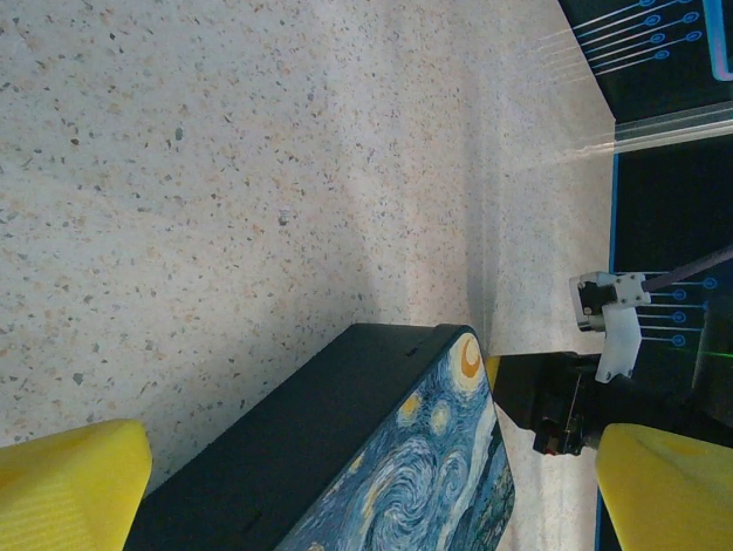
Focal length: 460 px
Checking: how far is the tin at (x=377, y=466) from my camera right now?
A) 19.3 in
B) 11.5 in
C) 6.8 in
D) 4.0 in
C
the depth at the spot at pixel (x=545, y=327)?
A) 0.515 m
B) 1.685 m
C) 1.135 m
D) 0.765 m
A
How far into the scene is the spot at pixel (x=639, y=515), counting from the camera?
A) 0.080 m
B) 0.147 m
A
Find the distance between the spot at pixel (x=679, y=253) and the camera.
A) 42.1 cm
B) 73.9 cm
B
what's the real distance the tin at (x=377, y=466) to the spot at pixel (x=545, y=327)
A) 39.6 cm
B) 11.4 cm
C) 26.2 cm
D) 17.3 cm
A
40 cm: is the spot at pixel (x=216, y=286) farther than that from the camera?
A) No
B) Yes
A
